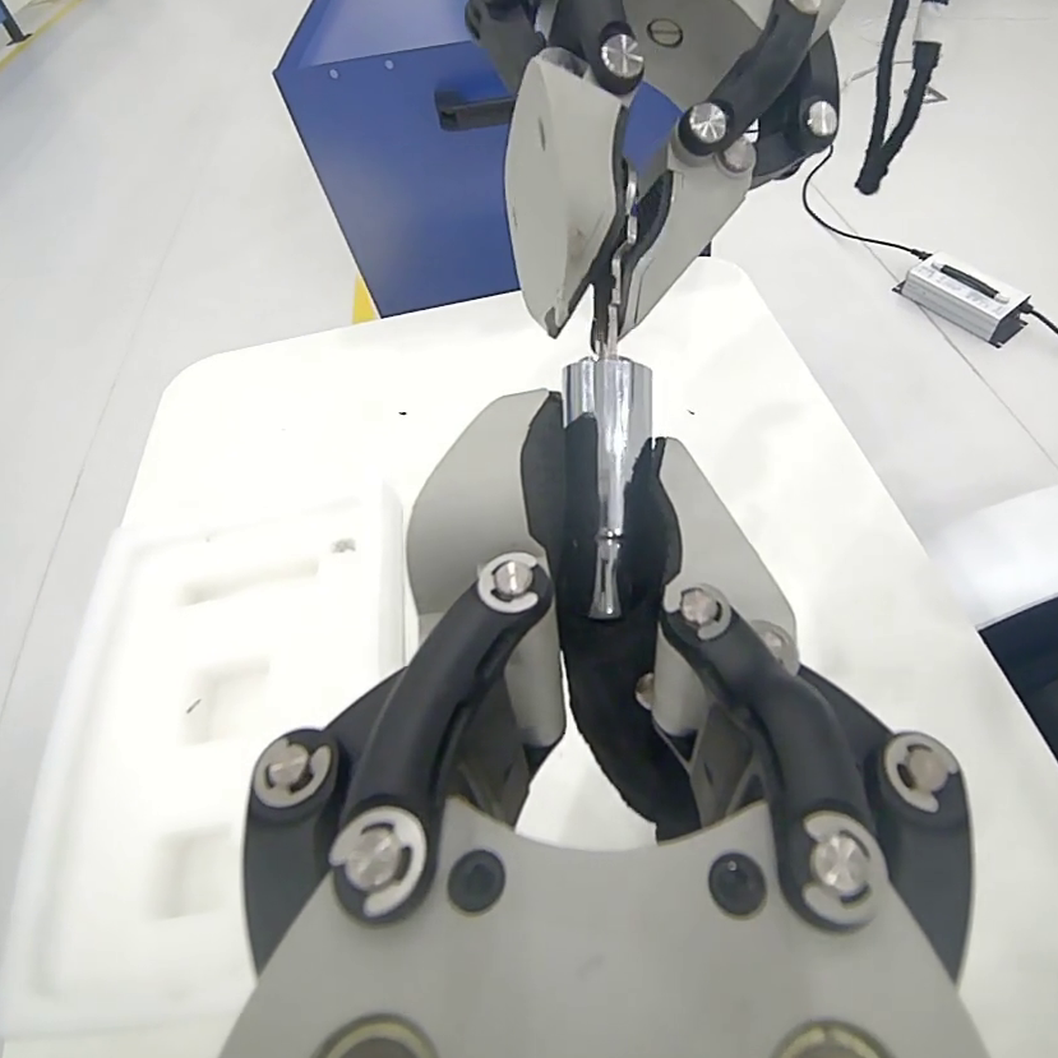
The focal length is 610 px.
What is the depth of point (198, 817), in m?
0.32
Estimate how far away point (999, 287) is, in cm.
140.5
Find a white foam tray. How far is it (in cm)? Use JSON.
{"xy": [215, 645], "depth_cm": 38.5}
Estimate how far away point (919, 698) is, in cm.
36.4
